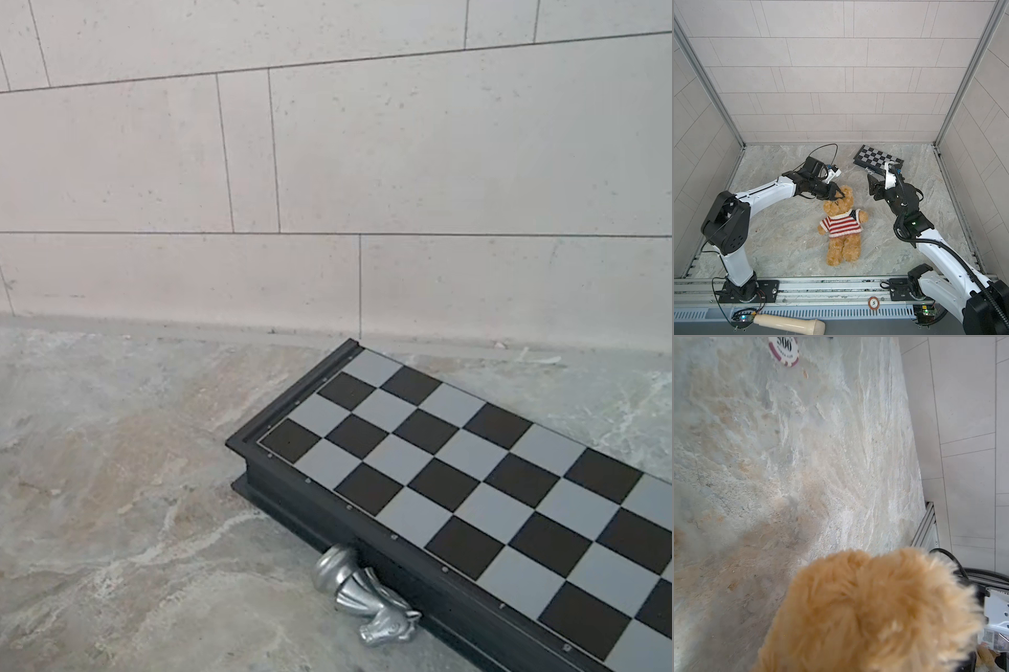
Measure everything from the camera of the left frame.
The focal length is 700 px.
Measured from the camera, the silver knight at column 362, row 595 is 38.9 cm away.
The camera sees the point at column 360, row 575 at a depth of 39.5 cm.
The point at column 430, row 293 is at a depth of 58.7 cm.
The point at column 535, row 340 has a depth from the camera of 59.7 cm.
From where the picture was taken, the folded chessboard at column 530, row 517 is about 40.5 cm away.
Looking through the camera, the point at column 281, row 498 is about 43.7 cm away.
The distance from the camera to the point at column 94, row 232 is 58.8 cm.
From the viewpoint of this photo, the point at column 346, row 606 is 38.8 cm away.
